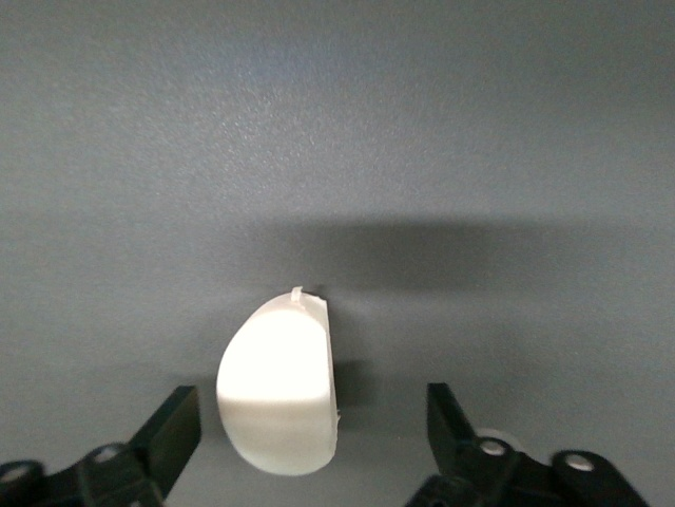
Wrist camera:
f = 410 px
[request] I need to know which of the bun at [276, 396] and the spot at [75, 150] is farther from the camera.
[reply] spot at [75, 150]
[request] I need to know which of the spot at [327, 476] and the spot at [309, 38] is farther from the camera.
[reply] spot at [327, 476]
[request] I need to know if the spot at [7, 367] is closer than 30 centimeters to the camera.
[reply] Yes
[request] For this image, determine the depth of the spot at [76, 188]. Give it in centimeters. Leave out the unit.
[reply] 16.9
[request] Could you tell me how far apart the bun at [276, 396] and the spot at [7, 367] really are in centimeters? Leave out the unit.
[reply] 13.4
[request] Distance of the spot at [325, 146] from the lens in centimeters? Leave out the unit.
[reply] 16.6
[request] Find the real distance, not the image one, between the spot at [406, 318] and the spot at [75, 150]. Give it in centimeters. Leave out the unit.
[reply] 15.5
